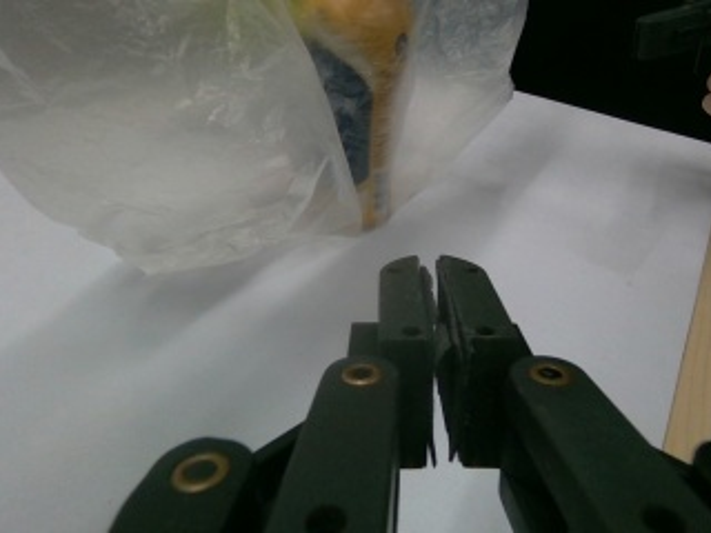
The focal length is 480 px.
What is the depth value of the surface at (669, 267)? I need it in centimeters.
About 30.2 cm
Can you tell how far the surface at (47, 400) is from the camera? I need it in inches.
About 7.9 in
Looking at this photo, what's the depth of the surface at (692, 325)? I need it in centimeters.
About 26.0 cm
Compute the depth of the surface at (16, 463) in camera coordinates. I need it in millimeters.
About 179 mm
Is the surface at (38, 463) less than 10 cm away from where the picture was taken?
No
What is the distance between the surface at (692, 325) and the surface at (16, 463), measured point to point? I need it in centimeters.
About 32.4 cm
